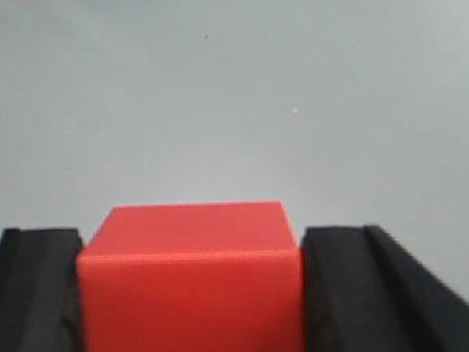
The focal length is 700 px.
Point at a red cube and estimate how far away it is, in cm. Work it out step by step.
Position in the image: (191, 289)
Endpoints: (87, 331), (302, 324)
Size in pixels = √((302 − 87)² + (331 − 324)²) = 215 px
True size ≈ 3.3 cm
Distance = focal length × true size / size in pixels = 700 × 3.3 / 215 = 10.7 cm
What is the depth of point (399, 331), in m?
0.089
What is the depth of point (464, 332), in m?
0.082
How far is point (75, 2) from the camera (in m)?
1.365
